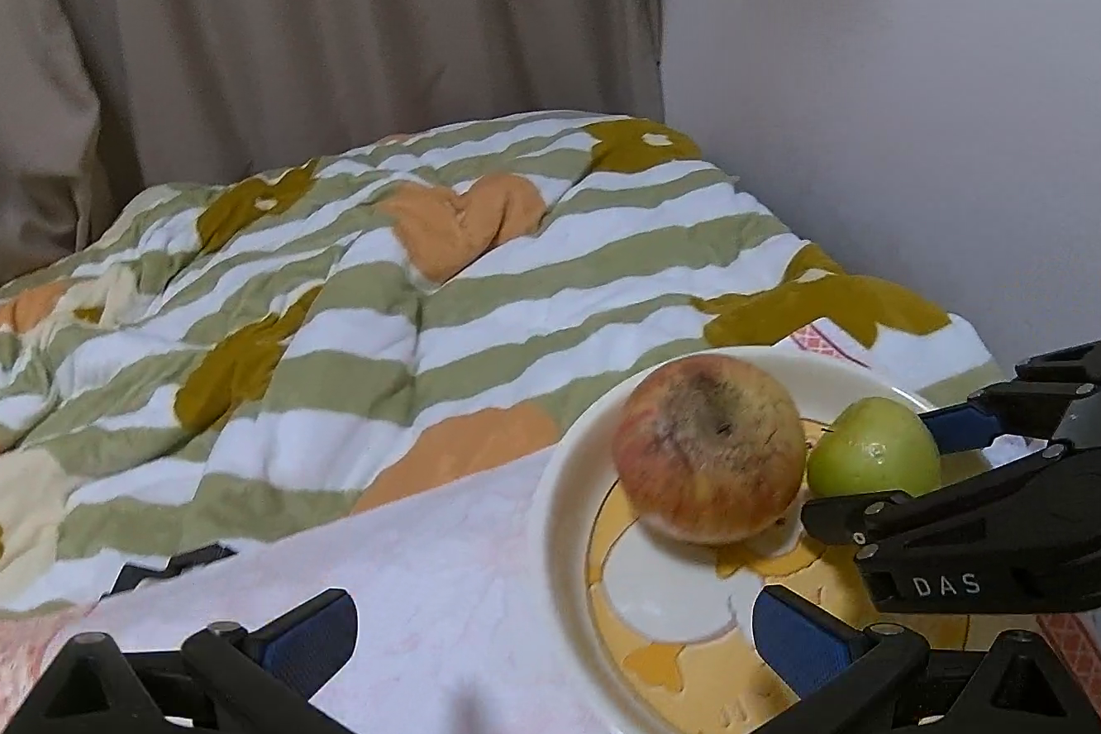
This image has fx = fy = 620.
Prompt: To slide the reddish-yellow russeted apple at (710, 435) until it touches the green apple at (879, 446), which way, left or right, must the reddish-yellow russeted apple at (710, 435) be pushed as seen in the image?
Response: right

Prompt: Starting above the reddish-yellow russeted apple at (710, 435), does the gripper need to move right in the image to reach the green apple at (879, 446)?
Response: yes

